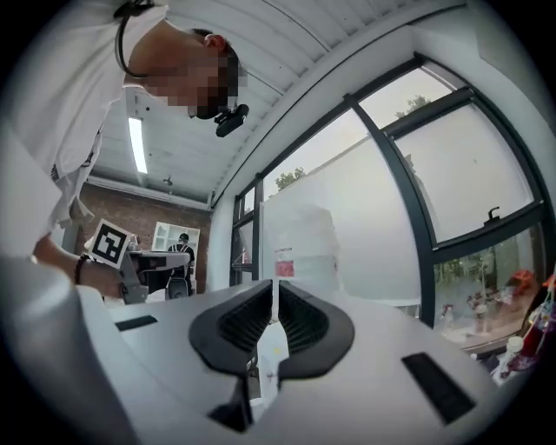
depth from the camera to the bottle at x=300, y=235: approximately 17.2 inches
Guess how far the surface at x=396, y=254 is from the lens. approximately 24.3 inches
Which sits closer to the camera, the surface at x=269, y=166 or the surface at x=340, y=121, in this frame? the surface at x=340, y=121
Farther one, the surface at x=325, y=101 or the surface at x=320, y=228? the surface at x=325, y=101
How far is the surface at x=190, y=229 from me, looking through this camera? approximately 109.9 inches
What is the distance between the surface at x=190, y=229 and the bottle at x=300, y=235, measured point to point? approximately 126.1 inches
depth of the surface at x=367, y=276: approximately 29.0 inches
